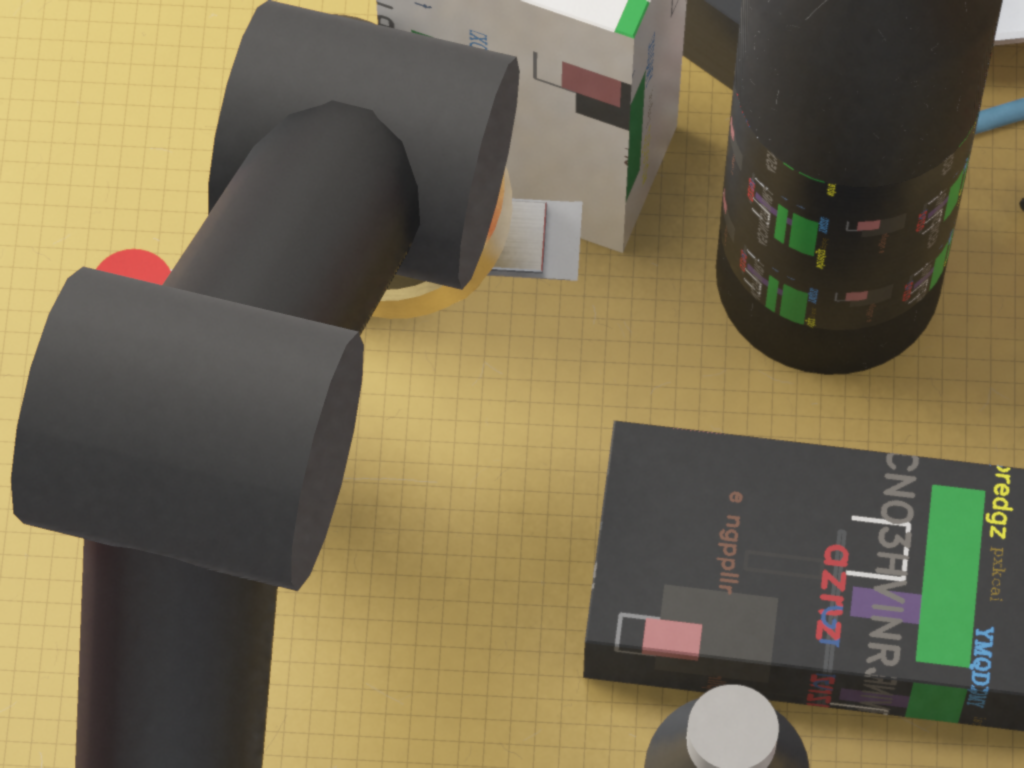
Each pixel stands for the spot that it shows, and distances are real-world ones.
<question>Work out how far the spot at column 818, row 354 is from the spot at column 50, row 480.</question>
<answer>1.8 feet.</answer>
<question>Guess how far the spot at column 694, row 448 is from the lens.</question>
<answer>5.0 feet.</answer>
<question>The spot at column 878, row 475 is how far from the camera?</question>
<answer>5.0 feet.</answer>
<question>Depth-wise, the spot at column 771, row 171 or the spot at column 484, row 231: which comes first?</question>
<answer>The spot at column 484, row 231.</answer>
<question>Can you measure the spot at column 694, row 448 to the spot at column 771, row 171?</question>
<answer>0.4 feet.</answer>
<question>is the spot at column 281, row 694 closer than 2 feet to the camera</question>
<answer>No.</answer>
